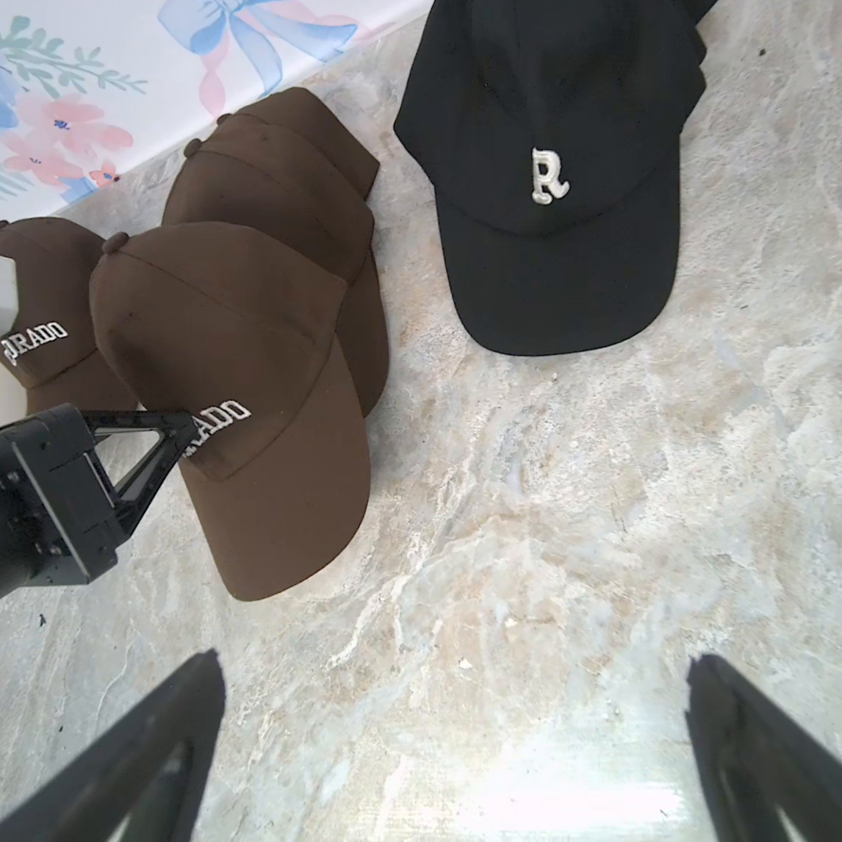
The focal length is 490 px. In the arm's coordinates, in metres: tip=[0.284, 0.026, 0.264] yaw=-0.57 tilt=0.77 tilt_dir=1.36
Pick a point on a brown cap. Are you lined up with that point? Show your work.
Brown cap: at (237, 343)
Spot straight below the gripper: (588, 579)
Gap right in the picture: about -0.179 m
Gap up in the picture: about 0.126 m
Picture right, in the arm's axes = (cos(yaw), sin(yaw)) = (cos(-0.57), sin(-0.57)) = (0.842, -0.540)
Picture up, in the arm's axes = (-sin(yaw), cos(yaw)) = (0.540, 0.842)
Move = gap right * picture right + gap up * picture up = -0.179 * (0.842, -0.540) + 0.126 * (0.540, 0.842) = (-0.083, 0.203) m
Goal = tip + move = (0.284, 0.026) + (-0.083, 0.203) = (0.201, 0.229) m
Distance to move = sqrt((-0.083)^2 + 0.203^2) = 0.219 m
Lined up (within 0.02 m)? 0.219 >= 0.02, so no
